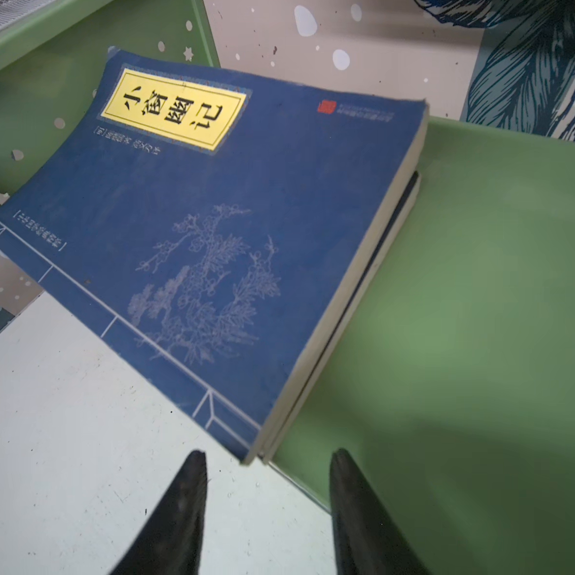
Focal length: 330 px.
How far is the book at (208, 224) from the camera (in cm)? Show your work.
True size ≈ 12.5 cm
Edge pixels: (117, 353), (308, 86)
Size in the image = √((308 - 117)² + (353 - 86)²) = 328 px
Distance = focal length · true size / size in the image = 330 · 12.5 / 328 = 12.6 cm
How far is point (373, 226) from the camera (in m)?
0.111
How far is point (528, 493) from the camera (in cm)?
9.7
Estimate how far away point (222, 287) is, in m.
0.117
